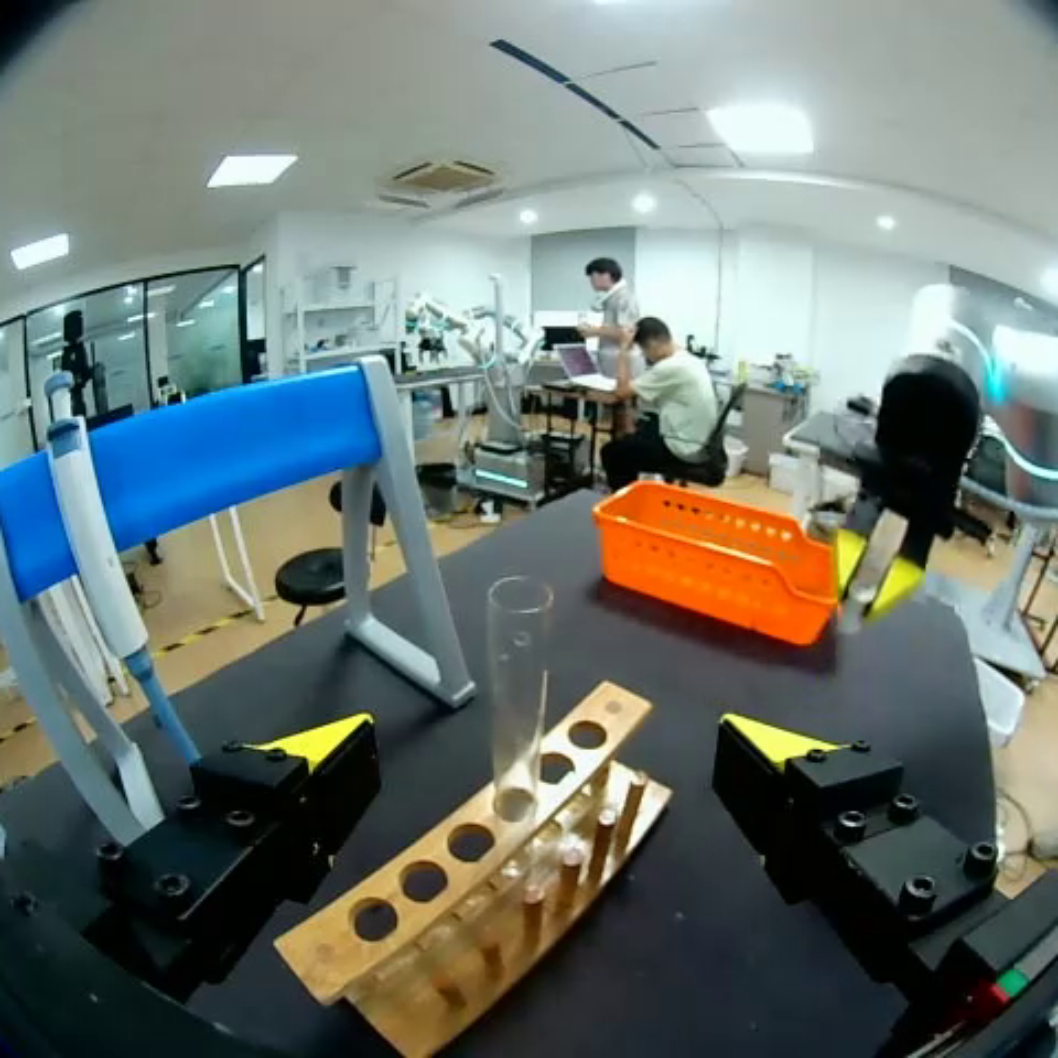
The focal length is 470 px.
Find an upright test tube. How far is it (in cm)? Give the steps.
Location: (516, 686)
Opposite edges: (490, 699), (545, 699)
Apparent size = 545 − 490 = 55 px
Physical size ≈ 1.9 cm
Depth = focal length × physical size / apparent size = 470 × 1.9 / 55 = 16.2 cm
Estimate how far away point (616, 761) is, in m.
0.323
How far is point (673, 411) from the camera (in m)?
2.235
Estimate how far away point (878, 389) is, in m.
3.733
